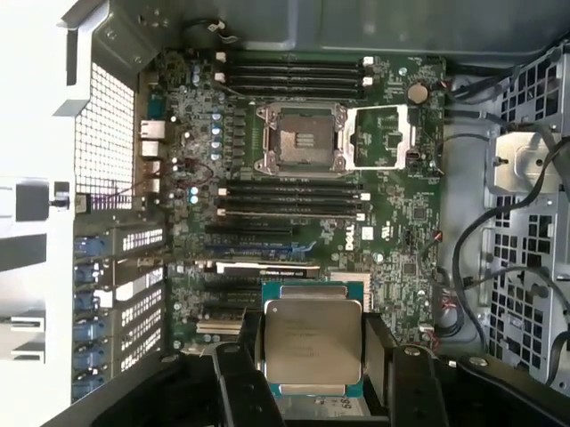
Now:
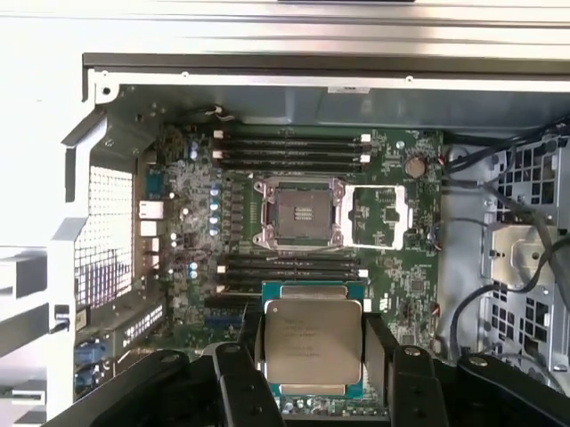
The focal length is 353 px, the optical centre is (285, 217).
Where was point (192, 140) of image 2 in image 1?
[195, 66]
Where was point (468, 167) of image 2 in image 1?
[470, 97]
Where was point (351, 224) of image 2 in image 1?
[353, 149]
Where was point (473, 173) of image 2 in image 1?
[476, 105]
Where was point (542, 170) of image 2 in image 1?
[546, 83]
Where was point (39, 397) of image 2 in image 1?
[38, 323]
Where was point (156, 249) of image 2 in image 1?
[157, 172]
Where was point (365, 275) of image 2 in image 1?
[367, 199]
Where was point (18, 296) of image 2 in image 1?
[17, 220]
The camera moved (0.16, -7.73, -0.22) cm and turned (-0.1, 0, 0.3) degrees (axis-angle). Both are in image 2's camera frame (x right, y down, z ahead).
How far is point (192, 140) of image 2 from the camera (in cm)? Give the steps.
Same point in image 1: (195, 66)
Lens distortion: small
With the camera's turn undone = (195, 66) rotated by (0.1, 0, -0.3) degrees = (194, 66)
Parallax in y = 66 - 140 = -74 px
Pixels from centre = 66 - 217 = -151 px
Depth = (focal length · move down - pixels from centre · move ahead) / parallax = (353 · (-7.73) - (-151) · (-0.22)) / (-74) = (-2728.69 - 33.22) / (-74) = -2761.91 / (-74) = 37.3 cm
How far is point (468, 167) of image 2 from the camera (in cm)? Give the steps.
Same point in image 1: (470, 97)
Lens distortion: small
With the camera's turn undone = (470, 97) rotated by (0.1, 0, -0.3) degrees = (469, 95)
Parallax in y = 95 - 167 = -72 px
Pixels from centre = 95 - 217 = -122 px
Depth = (focal length · move down - pixels from centre · move ahead) / parallax = (353 · (-7.73) - (-122) · (-0.22)) / (-72) = (-2728.69 - 26.84) / (-72) = -2755.53 / (-72) = 38.3 cm
